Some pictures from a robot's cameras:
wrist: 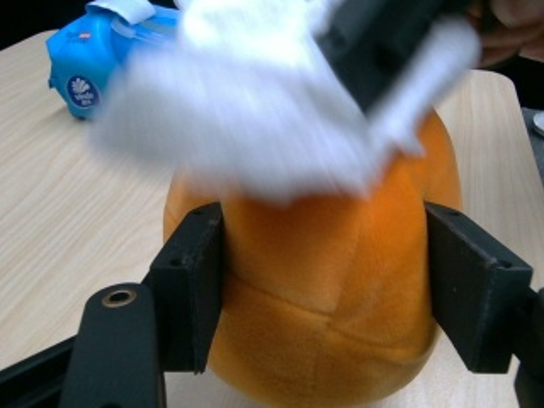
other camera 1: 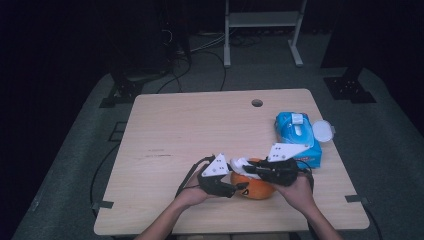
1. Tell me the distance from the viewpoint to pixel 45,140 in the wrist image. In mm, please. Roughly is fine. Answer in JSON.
{"result_mm": 322}
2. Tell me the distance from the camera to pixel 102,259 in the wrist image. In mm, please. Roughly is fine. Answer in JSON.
{"result_mm": 226}
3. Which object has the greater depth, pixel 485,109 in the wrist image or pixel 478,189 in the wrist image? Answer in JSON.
{"result": "pixel 485,109 in the wrist image"}
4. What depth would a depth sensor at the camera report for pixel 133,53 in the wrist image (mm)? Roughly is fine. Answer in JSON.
{"result_mm": 282}
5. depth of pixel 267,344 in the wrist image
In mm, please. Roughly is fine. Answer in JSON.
{"result_mm": 79}
